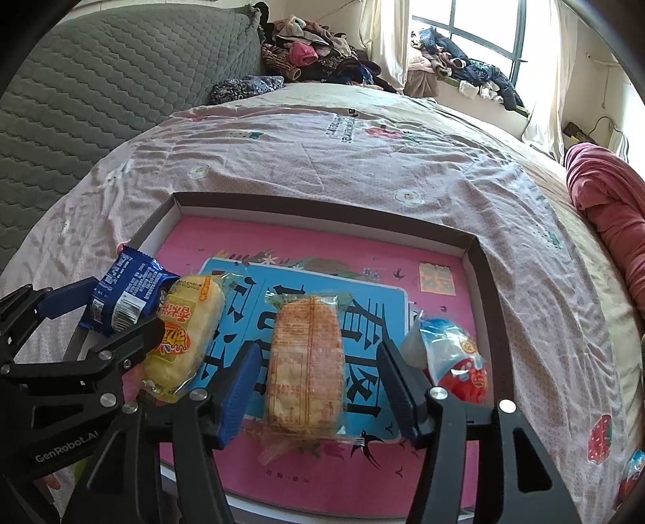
### Tell me the distance from the camera to point (x=463, y=341). (in metres) No need to be exact. Answer in JSON.
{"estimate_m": 0.11}

### Tell me the distance from the camera to point (x=276, y=294). (in metres) No need to be exact. Answer in JSON.
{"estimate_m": 0.18}

### Tell me the distance from the camera to point (x=279, y=222). (in metres) No need to be exact. Answer in JSON.
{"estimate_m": 0.22}

### Tell me the distance from the camera to point (x=155, y=98). (in metres) No need to be exact. Answer in JSON.
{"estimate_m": 0.50}

### Tell me the distance from the camera to point (x=433, y=369). (in metres) No need to be exact. Answer in JSON.
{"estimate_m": 0.10}

### Tell me the distance from the camera to point (x=277, y=204). (in metres) No need to be exact. Answer in JSON.
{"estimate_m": 0.21}

### What is the direct line distance between point (x=279, y=222) and point (x=463, y=341)? (in metres) No need to be exact. Answer in JSON.
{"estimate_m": 0.18}

